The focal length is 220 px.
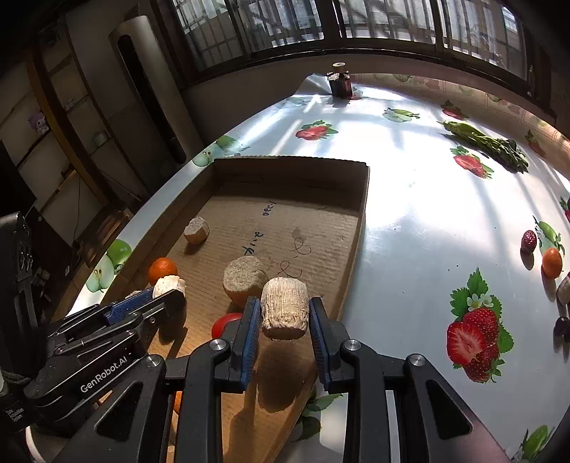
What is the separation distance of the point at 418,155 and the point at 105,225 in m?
1.366

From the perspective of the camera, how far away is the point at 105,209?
1.312 metres

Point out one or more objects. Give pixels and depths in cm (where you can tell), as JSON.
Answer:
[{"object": "dark jar", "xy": [340, 84], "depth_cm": 42.1}, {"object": "table", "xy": [428, 221], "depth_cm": 17.4}, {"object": "red date", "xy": [528, 241]}]

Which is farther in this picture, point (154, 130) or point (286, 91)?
point (154, 130)

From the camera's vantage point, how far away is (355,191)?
21.0cm

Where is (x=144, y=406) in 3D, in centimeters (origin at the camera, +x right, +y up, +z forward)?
(-4.1, -4.8, 4.2)

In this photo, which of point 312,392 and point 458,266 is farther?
point 458,266

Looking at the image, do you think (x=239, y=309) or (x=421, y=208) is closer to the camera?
(x=239, y=309)

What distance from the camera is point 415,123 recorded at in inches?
11.90

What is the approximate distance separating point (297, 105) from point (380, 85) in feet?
0.809

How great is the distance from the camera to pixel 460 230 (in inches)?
6.22

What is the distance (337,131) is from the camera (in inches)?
12.58

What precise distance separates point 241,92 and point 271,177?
1446mm

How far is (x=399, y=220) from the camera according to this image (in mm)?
184

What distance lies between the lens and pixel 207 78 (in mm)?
1247

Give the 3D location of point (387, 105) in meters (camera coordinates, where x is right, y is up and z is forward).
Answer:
(0.234, 0.311, 0.371)

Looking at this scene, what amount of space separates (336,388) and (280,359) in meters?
0.078

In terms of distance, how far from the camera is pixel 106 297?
165 mm
